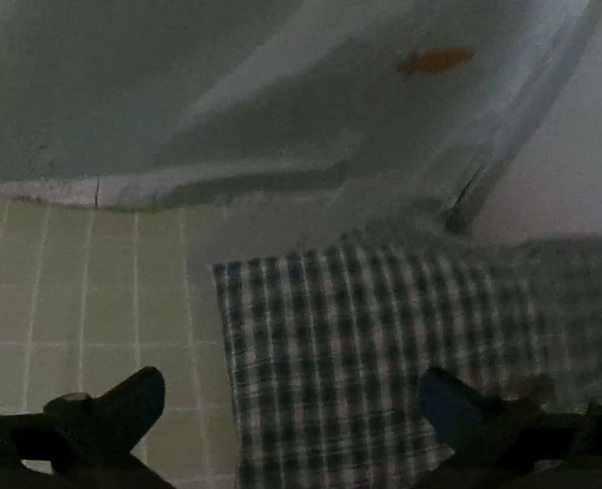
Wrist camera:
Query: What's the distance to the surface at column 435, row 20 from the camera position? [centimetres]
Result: Looks like 30.0 centimetres.
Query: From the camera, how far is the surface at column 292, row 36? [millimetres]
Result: The depth is 272 millimetres.
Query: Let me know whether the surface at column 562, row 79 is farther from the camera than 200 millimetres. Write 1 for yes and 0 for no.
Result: 1
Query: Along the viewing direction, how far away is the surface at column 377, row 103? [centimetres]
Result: The camera is 34.5 centimetres from the surface at column 377, row 103.
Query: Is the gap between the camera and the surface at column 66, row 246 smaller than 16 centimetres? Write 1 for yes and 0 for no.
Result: 0
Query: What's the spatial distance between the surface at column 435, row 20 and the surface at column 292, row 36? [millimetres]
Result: Around 117 millimetres, point to point.
